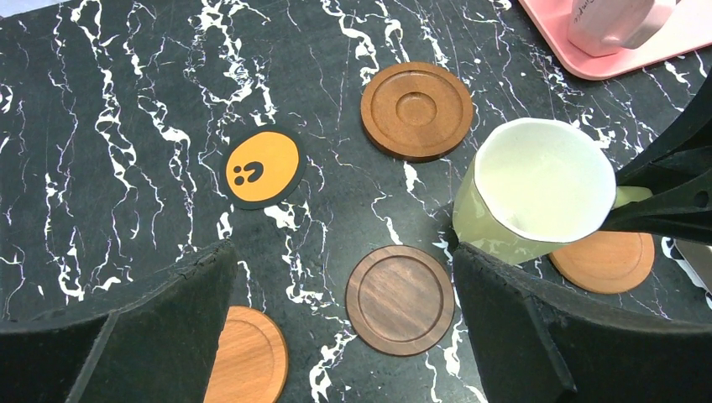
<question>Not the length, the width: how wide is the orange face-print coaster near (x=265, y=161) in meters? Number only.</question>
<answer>0.079</answer>
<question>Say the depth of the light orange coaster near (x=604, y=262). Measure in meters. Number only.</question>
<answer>0.302</answer>
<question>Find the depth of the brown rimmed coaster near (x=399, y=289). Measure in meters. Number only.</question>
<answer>0.301</answer>
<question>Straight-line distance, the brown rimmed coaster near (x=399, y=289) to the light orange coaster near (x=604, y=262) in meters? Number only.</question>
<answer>0.174</answer>
